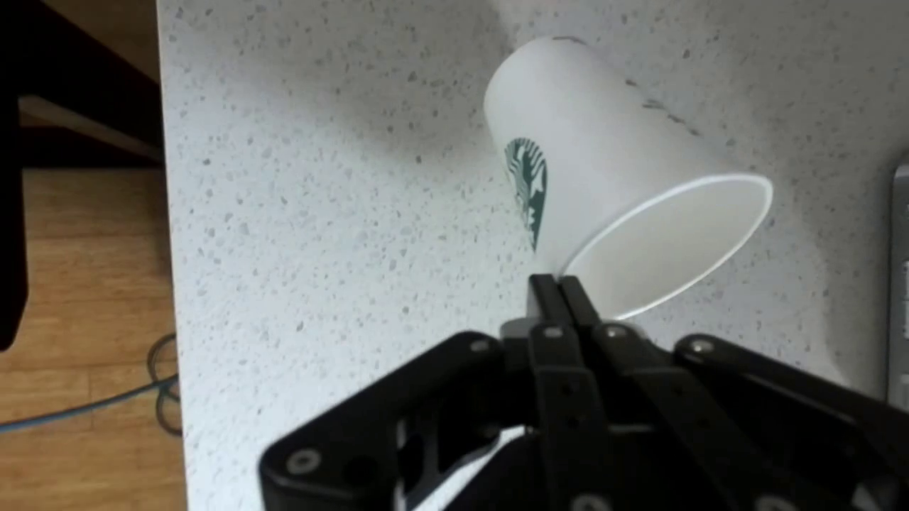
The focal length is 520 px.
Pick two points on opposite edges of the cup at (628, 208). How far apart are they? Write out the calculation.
True size ≈ 10.9 cm
Endpoints: (484, 100), (712, 271)
Size in pixels = √((712 − 484)² + (271 − 100)²) = 285 px
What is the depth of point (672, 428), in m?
0.088
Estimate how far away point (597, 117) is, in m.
0.168
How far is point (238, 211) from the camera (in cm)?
24.6
